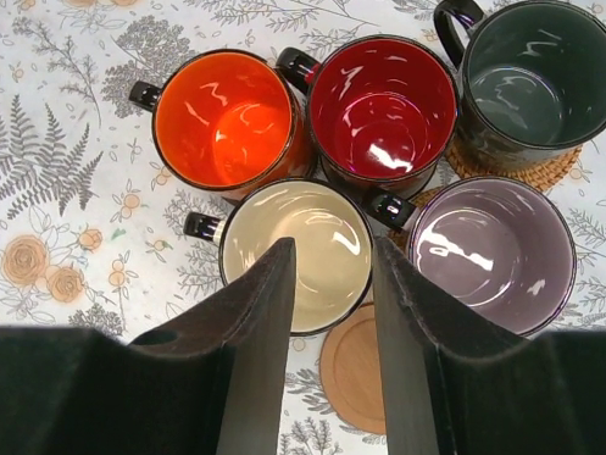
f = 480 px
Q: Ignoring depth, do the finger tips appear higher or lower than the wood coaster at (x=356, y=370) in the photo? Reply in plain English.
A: The finger tips are higher in the photo.
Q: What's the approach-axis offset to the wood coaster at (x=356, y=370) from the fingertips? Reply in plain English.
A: Approximately 3.7 cm.
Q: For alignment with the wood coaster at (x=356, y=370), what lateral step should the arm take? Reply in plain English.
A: Estimate: 1.4 cm to the right.
